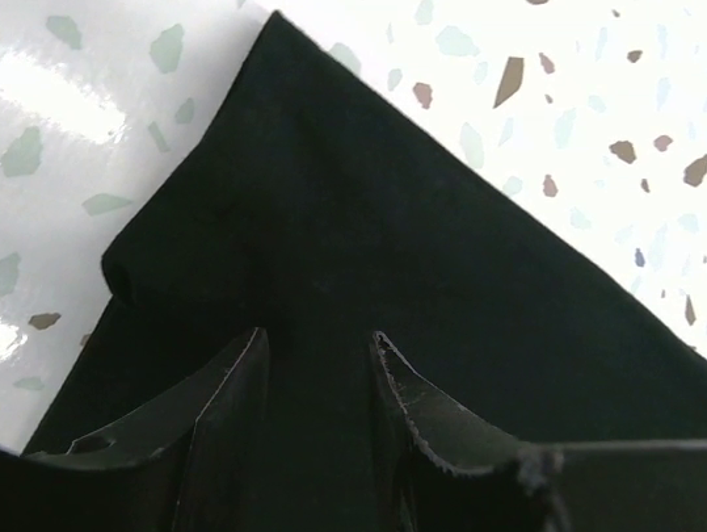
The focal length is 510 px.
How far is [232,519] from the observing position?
0.10 m

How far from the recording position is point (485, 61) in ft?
0.72

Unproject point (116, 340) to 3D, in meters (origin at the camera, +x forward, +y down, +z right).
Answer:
(0.170, 0.025, -0.080)

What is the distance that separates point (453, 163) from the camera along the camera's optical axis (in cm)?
21.3

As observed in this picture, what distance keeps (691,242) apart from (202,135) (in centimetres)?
26.8

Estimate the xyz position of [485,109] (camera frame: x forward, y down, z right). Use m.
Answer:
(0.222, -0.068, 0.058)

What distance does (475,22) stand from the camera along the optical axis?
0.22 metres

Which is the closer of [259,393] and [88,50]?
[259,393]

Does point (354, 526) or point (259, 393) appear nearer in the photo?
point (259, 393)

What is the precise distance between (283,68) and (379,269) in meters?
0.08

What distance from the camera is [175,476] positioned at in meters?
0.06

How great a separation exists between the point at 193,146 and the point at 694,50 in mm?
268

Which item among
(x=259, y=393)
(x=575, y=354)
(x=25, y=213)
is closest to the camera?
(x=259, y=393)

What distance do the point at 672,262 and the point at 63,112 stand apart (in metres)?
0.30

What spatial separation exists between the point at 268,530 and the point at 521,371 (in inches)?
5.16

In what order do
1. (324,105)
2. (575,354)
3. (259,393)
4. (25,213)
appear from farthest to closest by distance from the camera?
(575,354) > (324,105) > (25,213) > (259,393)

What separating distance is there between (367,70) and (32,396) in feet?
0.54

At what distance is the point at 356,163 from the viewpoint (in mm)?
195

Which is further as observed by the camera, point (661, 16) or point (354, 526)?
point (661, 16)

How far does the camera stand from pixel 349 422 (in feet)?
0.67

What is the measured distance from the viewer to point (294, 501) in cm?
19.7

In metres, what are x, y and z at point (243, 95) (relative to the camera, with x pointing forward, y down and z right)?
(0.178, -0.060, -0.039)

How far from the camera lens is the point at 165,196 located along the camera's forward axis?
0.17m
